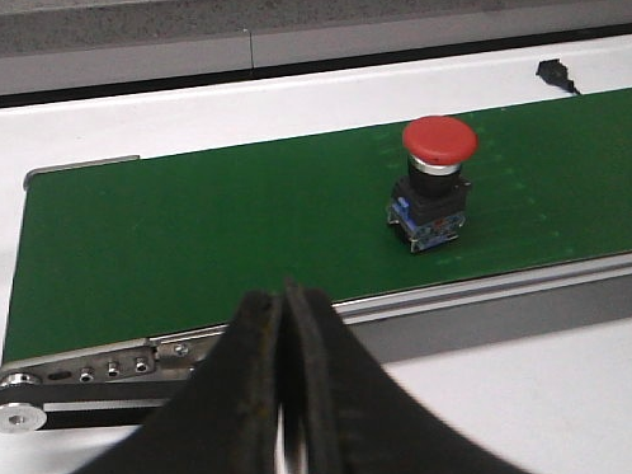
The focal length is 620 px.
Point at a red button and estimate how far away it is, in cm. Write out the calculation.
Position in the image: (439, 140)
Opposite edges: (404, 140), (477, 140)
Span in pixels = 477 − 404 = 73 px
Real span ≈ 3.9 cm
Distance from the camera = focal length × real span / span in pixels = 620 × 3.9 / 73 = 33.1 cm
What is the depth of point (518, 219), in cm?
39.1
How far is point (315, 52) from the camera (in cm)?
63.3
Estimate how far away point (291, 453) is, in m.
0.107
